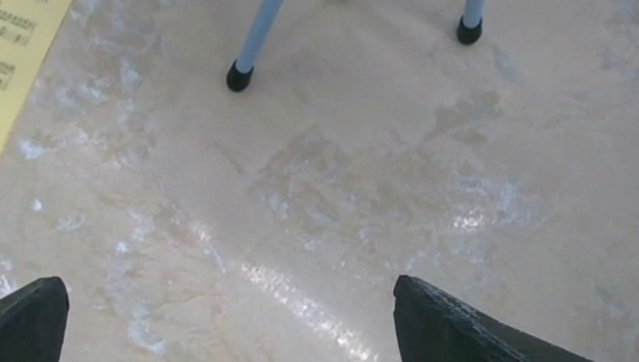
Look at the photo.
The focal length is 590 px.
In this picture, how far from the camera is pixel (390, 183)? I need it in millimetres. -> 497
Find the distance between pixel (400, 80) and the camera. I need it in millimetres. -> 518
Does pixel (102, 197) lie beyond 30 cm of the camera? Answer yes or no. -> yes
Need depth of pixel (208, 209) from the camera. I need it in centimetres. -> 46.8
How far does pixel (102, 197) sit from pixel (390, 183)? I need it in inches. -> 9.2
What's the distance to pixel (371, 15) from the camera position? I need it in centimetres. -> 52.7
